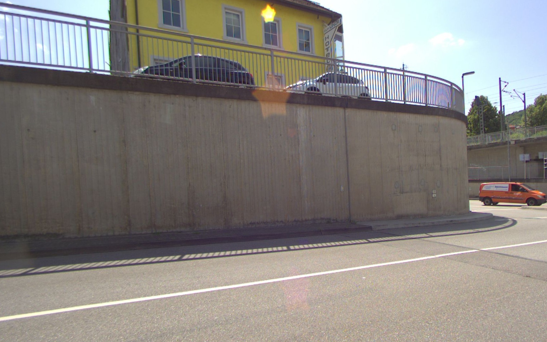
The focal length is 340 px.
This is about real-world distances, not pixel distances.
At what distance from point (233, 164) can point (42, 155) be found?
14.6 ft

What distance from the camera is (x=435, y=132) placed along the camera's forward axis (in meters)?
14.3

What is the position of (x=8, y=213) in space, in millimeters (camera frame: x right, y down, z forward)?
(-5624, 875, 7630)

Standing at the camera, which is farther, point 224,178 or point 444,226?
point 444,226

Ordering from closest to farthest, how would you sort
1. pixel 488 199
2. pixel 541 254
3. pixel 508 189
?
pixel 541 254
pixel 508 189
pixel 488 199

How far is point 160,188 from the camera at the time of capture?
9.03 meters

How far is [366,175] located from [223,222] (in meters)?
5.59

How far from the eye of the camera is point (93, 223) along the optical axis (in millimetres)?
8308

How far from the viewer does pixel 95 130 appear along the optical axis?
27.8 feet

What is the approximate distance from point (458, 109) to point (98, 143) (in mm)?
15334

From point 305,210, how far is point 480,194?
79.2ft

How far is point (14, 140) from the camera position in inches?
304

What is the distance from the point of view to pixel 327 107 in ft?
37.8

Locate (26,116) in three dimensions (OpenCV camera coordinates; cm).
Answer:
(-537, -114, 787)

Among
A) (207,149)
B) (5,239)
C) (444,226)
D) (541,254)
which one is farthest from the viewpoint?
(444,226)

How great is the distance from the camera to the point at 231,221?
389 inches

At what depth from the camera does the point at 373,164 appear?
12.4 meters

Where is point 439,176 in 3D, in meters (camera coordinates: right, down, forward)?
(7.26, 0.24, 14.37)

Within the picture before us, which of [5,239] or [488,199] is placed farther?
[488,199]

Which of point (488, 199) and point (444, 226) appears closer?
point (444, 226)

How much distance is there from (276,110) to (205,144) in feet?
8.20

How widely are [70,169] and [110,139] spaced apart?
3.57 feet

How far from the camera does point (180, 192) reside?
9256 mm
